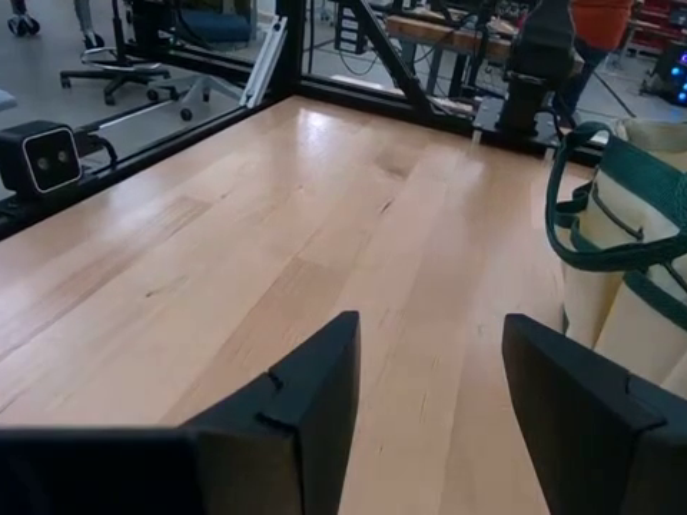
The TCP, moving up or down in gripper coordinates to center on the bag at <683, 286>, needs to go 24 mm down.
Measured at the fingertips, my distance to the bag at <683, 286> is 139 mm.
